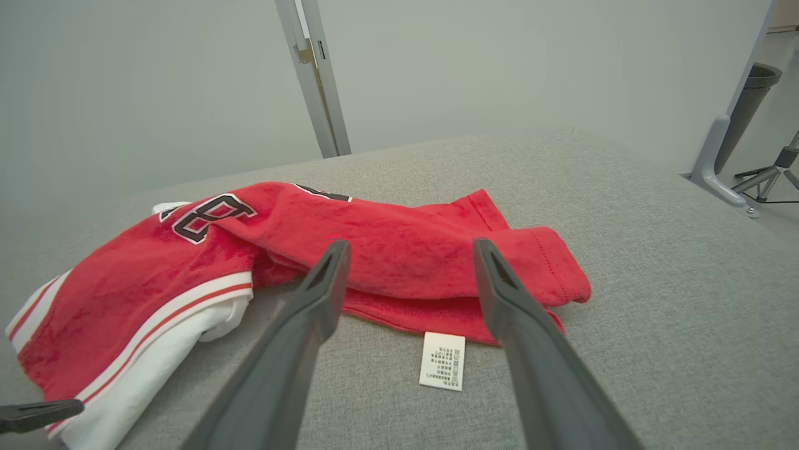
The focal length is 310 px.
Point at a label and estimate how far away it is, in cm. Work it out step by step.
Pixel: (442, 360)
Endpoints: (421, 359), (464, 364)
Apparent span = √((464 - 421)² + (364 - 359)²) = 43 px
Physical span ≈ 2.5 cm
Distance from the camera = focal length · physical span / apparent span = 310 · 2.5 / 43 = 18.0 cm
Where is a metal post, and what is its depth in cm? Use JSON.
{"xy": [314, 75], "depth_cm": 67.5}
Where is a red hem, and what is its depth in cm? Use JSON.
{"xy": [437, 275], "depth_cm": 20.0}
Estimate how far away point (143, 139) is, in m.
0.705
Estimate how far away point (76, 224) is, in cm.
40.2
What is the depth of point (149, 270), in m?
0.218
